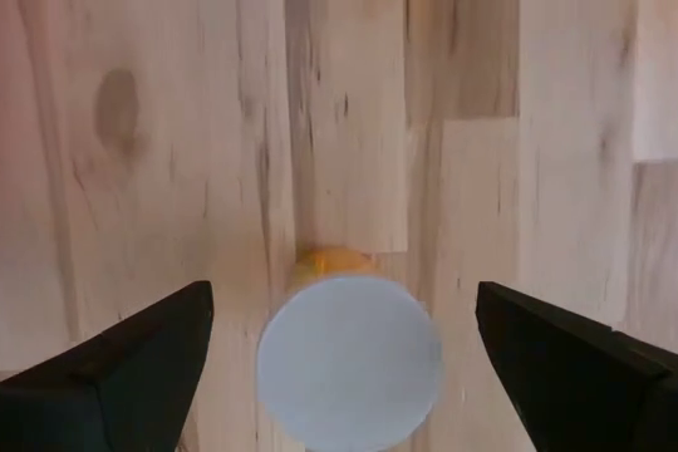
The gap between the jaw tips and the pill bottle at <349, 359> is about 2.0 cm.
